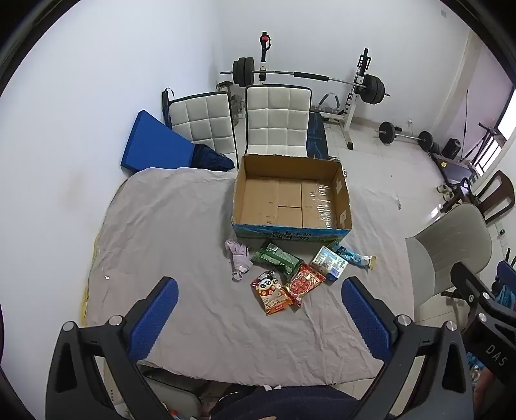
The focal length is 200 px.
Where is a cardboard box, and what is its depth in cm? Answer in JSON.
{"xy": [283, 197], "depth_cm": 64.9}
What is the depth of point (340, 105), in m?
1.95
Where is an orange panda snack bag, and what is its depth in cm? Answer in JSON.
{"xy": [267, 286], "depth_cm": 50.9}
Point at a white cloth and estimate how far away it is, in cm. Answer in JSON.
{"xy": [167, 223], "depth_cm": 60.4}
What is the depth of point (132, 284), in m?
0.49
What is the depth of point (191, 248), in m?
0.56
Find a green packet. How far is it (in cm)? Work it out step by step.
Location: (271, 254)
Opposite edges: (258, 249), (297, 272)
Span in the image = sqrt((297 - 258)^2 + (272 - 249)^2) = 45 px
Actual span: about 12.7 cm
Depth = focal length * actual span / span in the image = 200 * 12.7 / 45 = 56.4 cm
